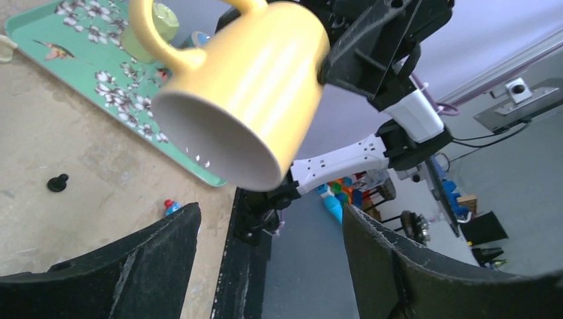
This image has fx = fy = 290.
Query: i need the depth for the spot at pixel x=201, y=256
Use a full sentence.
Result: The z-distance from the camera to the spot at pixel x=201, y=256 is 519 millimeters.
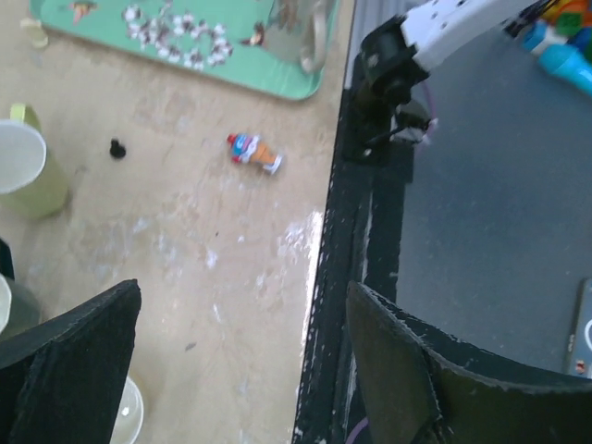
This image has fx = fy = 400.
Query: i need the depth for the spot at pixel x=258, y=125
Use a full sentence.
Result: The z-distance from the camera to the spot at pixel x=258, y=125 is 588 millimeters.
